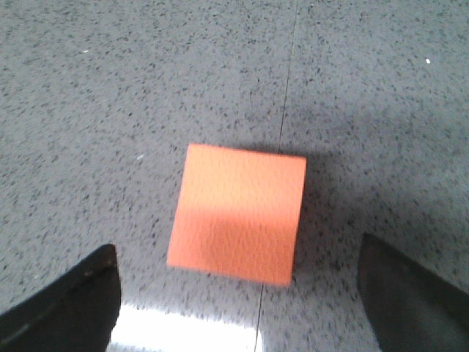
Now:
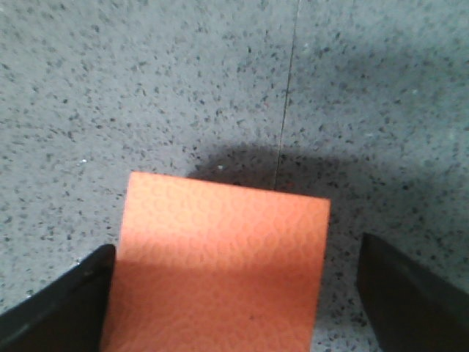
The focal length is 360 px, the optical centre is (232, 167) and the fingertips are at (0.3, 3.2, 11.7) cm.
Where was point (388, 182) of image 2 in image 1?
[353, 169]
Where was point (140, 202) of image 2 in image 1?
[194, 162]
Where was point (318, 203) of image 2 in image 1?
[299, 160]
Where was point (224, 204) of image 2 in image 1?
[244, 163]
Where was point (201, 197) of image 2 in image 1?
[231, 159]
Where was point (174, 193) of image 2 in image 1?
[215, 156]
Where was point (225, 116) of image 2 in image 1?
[241, 124]
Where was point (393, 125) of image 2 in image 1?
[356, 130]
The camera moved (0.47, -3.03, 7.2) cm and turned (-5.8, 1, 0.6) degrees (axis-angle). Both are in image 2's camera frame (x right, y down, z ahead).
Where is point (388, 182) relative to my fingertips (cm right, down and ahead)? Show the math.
In image 1: (353, 169)
Lens distortion: small
Corrected for the turn = (353, 169) rotated by (5.8, -1, -0.6) degrees = (346, 131)
Disparity in y = 131 − 182 = -51 px
Pixels from centre = 131 − 167 = -36 px
Depth = (focal length × move down − pixels from centre × move ahead) / disparity = (360 × (-3.03) − (-36) × 7.2) / (-51) = (-1090.8 − (-259.2)) / (-51) = -831.6 / (-51) = 16.3 cm
Right of the camera = (x − centre x) × depth / focal length = (388 − 232) × 16.3 / 360 = 7.1 cm
Down from the camera = (y − centre y) × depth / focal length = (182 − 167) × 16.3 / 360 = 0.7 cm
Offset = (right, down, depth) − fingertips = (7.1, 0.7, 16.3) − (0.3, 3.2, 11.7) = (6.8, -2.5, 4.6) cm
Between the fingers? no
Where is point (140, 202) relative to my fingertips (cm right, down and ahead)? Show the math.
In image 1: (194, 162)
Lens distortion: small
Corrected for the turn = (194, 162) rotated by (5.8, -1, -0.6) degrees = (187, 126)
Disparity in y = 126 − 202 = -76 px
Pixels from centre = 126 − 167 = -41 px
Depth = (focal length × move down − pixels from centre × move ahead) / disparity = (360 × (-3.03) − (-41) × 7.2) / (-76) = (-1090.8 − (-295.2)) / (-76) = -795.6 / (-76) = 10.5 cm
Right of the camera = (x − centre x) × depth / focal length = (140 − 232) × 10.5 / 360 = -2.7 cm
Down from the camera = (y − centre y) × depth / focal length = (202 − 167) × 10.5 / 360 = 1.0 cm
Offset = (right, down, depth) − fingertips = (-2.7, 1.0, 10.5) − (0.3, 3.2, 11.7) = (-3.0, -2.2, -1.2) cm
Between the fingers? no
